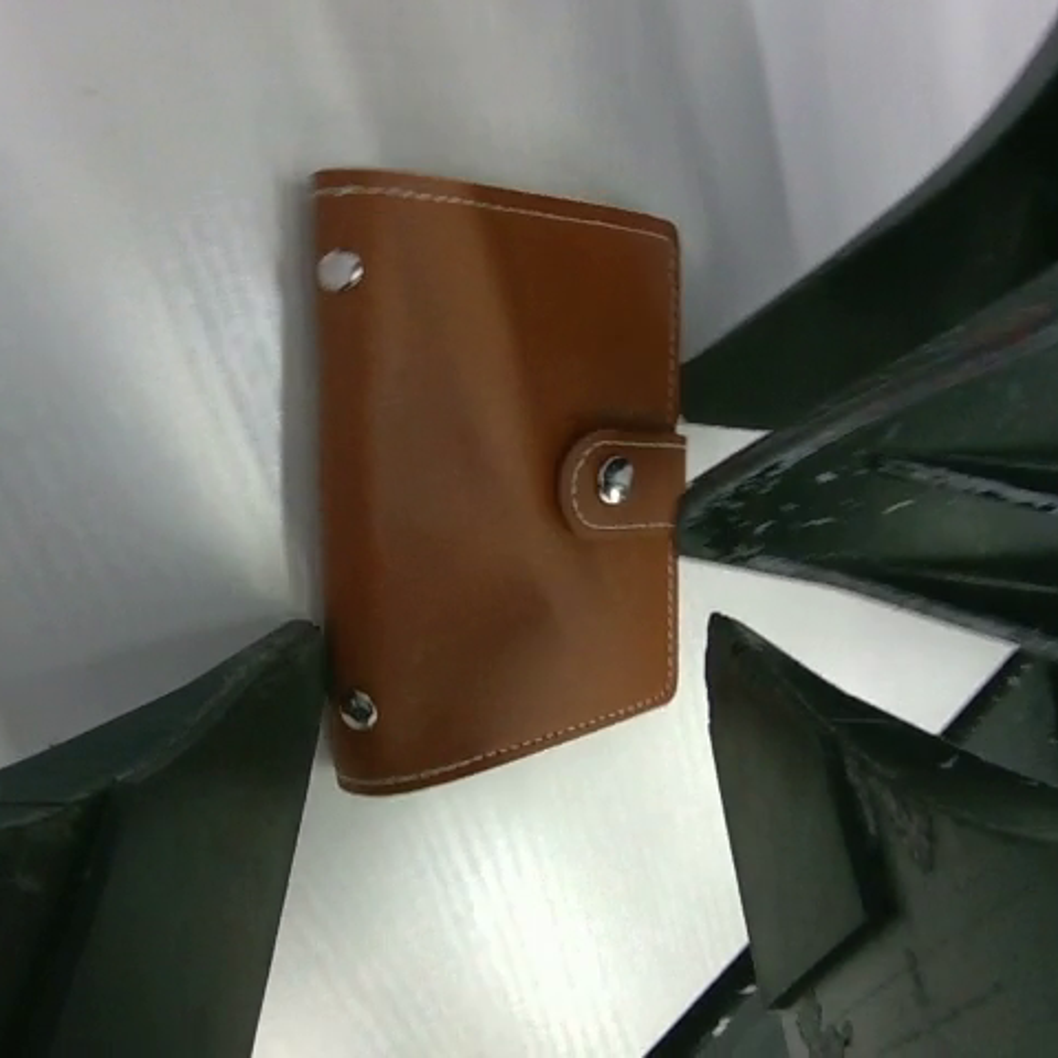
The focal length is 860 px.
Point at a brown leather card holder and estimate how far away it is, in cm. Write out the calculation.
Position in the image: (503, 446)
Edge pixels: (495, 191), (509, 759)
Size in pixels = sqrt((509 - 495)^2 + (759 - 191)^2) = 568 px
Real size: about 10.3 cm
Distance = focal length * real size / size in pixels = 860 * 10.3 / 568 = 15.6 cm
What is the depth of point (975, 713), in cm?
31.3
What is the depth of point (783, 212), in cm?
21.4
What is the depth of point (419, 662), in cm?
14.8
